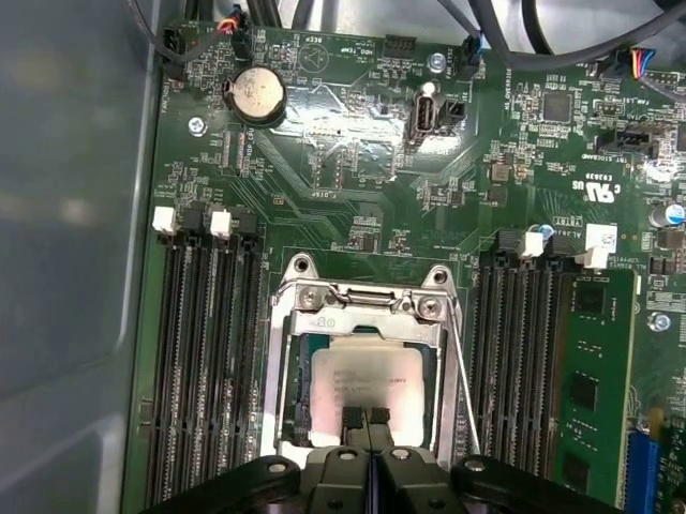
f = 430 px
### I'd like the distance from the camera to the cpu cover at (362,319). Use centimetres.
16 cm

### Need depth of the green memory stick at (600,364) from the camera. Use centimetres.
15 cm

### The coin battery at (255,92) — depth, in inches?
7 in

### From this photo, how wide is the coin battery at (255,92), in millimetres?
22 mm

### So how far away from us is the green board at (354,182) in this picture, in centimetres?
17 cm

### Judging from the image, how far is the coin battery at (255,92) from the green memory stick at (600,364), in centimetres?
16 cm

